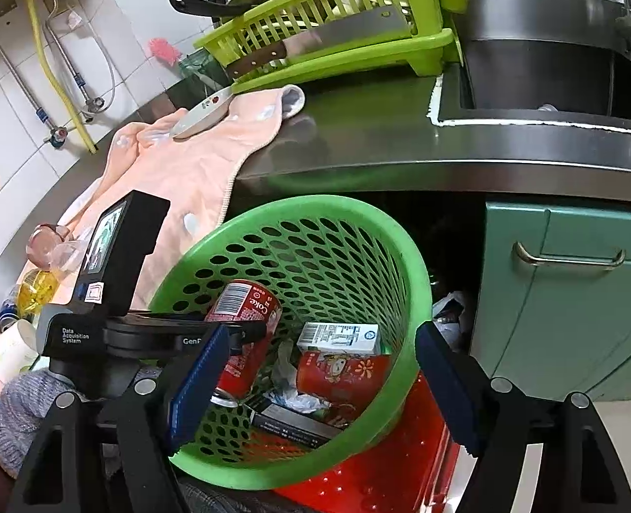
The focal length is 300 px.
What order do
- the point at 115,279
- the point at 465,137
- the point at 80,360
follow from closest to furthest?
the point at 80,360
the point at 115,279
the point at 465,137

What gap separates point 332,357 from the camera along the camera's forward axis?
34.7 cm

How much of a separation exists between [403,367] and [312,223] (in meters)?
0.19

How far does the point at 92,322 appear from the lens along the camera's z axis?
0.12 meters

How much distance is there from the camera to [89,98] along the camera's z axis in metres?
0.55

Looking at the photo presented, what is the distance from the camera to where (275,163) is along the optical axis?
323mm

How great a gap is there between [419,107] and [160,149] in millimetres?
562

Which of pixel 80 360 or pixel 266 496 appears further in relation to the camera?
pixel 266 496

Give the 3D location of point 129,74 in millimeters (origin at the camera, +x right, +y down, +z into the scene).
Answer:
(-526, -506, 617)

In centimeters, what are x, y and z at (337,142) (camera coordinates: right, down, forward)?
(2.3, -11.9, 30.2)

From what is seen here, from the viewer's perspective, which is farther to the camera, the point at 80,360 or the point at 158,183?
the point at 158,183

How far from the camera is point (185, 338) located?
0.16 metres

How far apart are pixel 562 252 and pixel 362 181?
0.21 meters

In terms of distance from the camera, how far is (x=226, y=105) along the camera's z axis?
54.0 centimetres

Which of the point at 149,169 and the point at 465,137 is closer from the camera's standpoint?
the point at 465,137

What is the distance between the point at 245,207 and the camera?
14.22 inches

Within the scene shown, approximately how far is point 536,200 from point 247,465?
0.30m

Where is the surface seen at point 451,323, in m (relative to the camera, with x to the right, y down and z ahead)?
(0.277, 0.138, 0.565)

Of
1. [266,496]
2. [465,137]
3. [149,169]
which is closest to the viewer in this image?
[465,137]

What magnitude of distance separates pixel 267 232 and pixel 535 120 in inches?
11.97

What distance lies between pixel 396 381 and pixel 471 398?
0.09 metres

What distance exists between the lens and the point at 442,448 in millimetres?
308

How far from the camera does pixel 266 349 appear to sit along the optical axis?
0.28 meters
